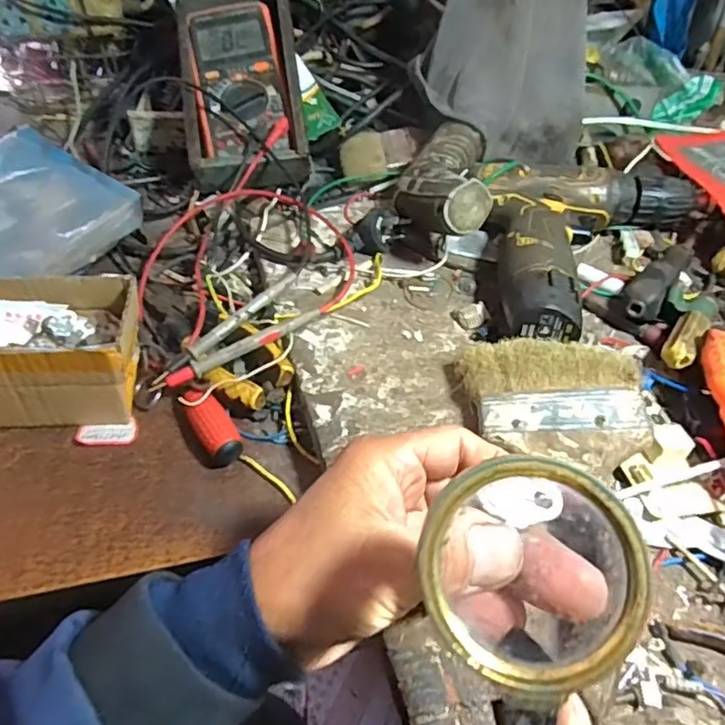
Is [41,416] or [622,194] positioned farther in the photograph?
[622,194]

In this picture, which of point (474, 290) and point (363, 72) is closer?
point (474, 290)

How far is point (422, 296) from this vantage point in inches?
17.86

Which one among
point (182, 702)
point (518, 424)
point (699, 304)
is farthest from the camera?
point (699, 304)

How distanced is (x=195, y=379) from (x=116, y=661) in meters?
0.192

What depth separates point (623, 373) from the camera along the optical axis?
35.9 cm

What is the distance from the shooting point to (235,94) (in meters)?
0.537

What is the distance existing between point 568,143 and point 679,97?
16.2 cm

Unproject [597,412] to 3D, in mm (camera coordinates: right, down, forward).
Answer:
(131, 28, 346)

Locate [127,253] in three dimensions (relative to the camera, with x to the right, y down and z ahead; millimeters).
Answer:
(-201, -94, 501)

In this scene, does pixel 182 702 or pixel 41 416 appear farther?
pixel 41 416

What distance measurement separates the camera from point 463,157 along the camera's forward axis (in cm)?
51.1

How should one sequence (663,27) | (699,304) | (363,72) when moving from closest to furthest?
1. (699,304)
2. (663,27)
3. (363,72)

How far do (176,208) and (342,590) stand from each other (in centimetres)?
42.7

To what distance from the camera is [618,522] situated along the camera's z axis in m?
0.189

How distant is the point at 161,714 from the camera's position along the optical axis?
9.00 inches

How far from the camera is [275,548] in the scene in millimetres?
243

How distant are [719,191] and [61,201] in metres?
0.538

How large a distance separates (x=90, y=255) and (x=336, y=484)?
1.019ft

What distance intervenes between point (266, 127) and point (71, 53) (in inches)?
11.04

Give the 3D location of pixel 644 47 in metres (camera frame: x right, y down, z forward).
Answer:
(0.281, -0.314, 0.603)

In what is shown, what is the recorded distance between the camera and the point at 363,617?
0.766 ft

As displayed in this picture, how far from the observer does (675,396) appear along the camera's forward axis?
0.392 m
